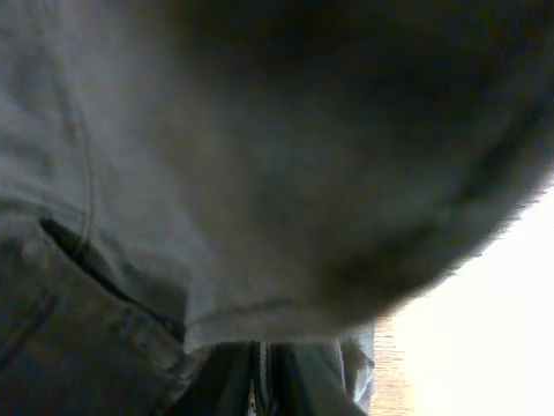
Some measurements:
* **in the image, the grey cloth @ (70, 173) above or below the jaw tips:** Above.
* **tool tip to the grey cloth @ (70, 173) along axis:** 4cm.
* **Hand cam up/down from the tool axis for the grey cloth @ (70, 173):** Up.
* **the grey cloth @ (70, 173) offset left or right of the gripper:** Left 6cm.
